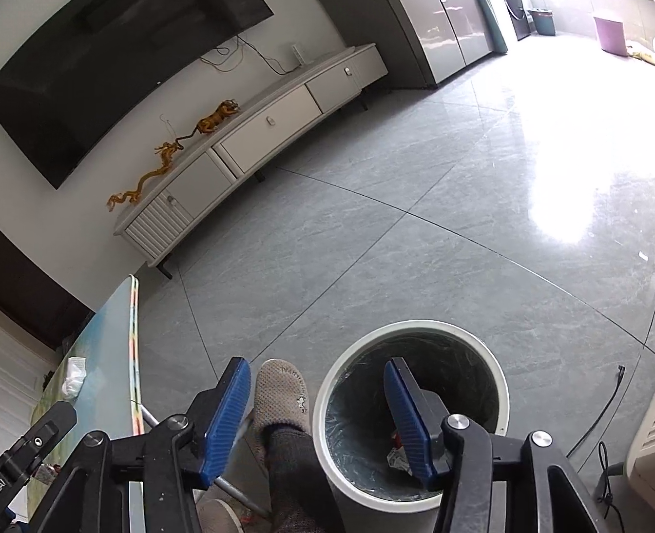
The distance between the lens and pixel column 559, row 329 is 19.5in.
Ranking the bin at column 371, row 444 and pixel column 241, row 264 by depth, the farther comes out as pixel column 241, row 264.
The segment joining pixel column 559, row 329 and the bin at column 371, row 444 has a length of 18.5in.
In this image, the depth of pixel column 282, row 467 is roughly 16.6in.
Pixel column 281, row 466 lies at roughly 16.8in from the camera.
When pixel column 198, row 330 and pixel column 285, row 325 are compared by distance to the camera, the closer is pixel column 285, row 325.
